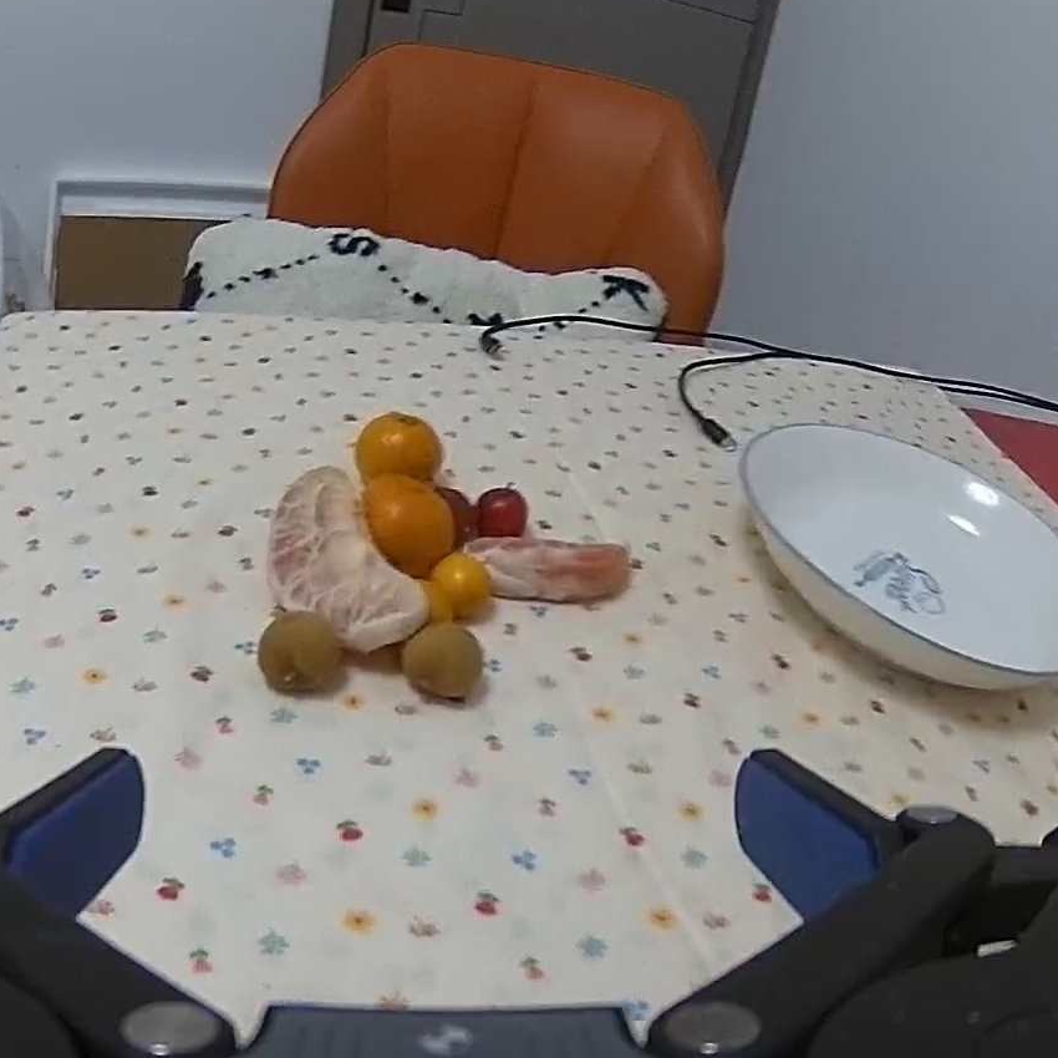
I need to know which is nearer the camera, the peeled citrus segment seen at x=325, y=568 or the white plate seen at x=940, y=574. The peeled citrus segment, I think.
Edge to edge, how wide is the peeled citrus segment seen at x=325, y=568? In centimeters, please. I'd say 4.1 cm.
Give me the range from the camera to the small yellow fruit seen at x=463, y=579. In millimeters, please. Close to 345 mm.
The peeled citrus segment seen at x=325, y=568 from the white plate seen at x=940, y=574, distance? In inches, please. About 12.4 in apart.
